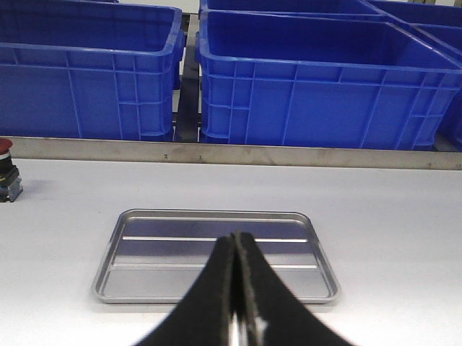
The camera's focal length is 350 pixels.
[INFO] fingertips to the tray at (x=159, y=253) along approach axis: 23.2 centimetres
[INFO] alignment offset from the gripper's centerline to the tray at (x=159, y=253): 8.1 centimetres to the left, 15.7 centimetres down
